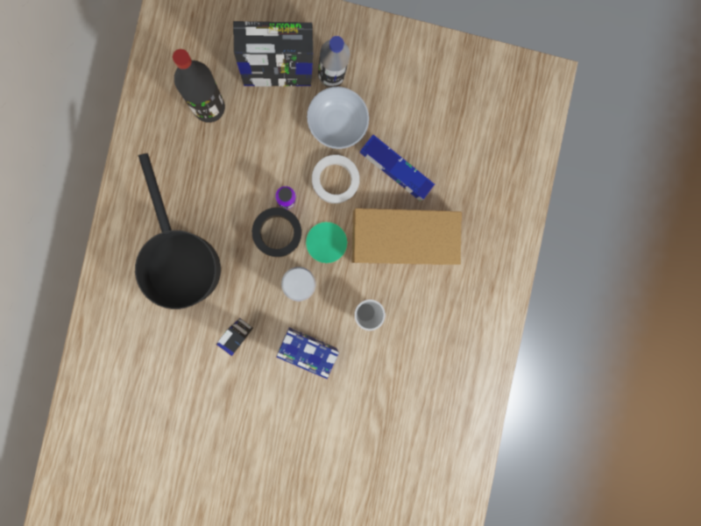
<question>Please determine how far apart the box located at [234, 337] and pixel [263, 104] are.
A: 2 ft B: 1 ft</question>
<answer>A</answer>
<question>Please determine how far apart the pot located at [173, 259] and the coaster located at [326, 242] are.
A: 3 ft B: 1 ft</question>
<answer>B</answer>
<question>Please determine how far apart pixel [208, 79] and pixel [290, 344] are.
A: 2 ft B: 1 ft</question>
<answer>A</answer>
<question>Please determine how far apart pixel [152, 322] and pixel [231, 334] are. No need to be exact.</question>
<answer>1 ft.</answer>
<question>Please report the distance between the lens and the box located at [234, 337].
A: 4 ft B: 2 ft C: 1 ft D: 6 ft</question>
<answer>A</answer>
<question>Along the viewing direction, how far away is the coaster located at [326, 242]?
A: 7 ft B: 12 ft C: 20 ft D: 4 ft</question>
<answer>D</answer>
